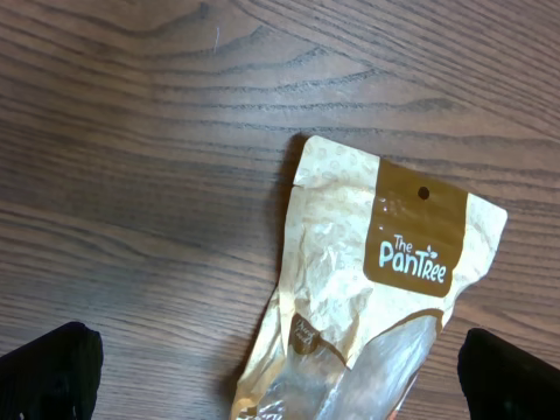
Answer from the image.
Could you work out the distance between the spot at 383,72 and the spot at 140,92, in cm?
13.0 cm or so.

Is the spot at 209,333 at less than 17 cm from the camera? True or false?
False

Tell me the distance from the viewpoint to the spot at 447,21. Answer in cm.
About 21.1 cm.

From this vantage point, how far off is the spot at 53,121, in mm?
About 184 mm from the camera.

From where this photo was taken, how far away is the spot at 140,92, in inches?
Somewhere near 7.4 in.

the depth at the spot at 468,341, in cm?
I'd estimate 9.4 cm.

